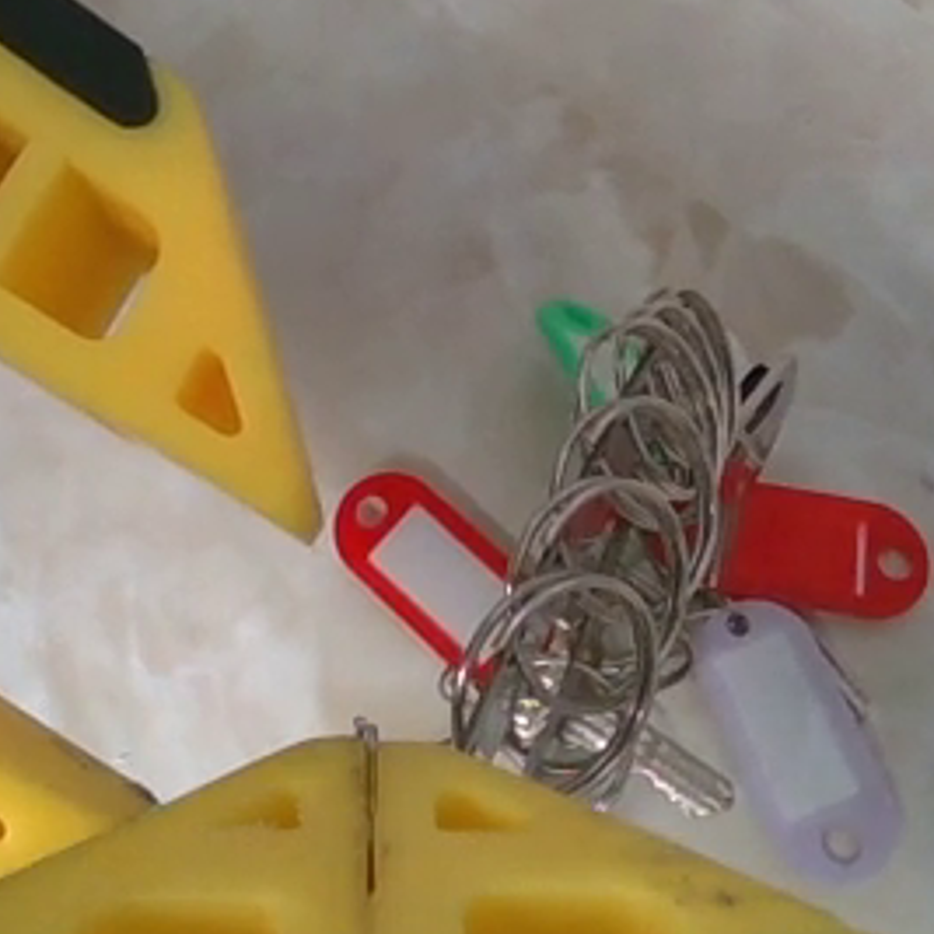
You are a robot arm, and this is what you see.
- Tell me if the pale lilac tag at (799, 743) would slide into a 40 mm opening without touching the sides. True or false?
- True
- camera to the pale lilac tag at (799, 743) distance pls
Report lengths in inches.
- The depth is 9.5 in.
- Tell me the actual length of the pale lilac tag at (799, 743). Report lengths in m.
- Best guess, 0.049 m.
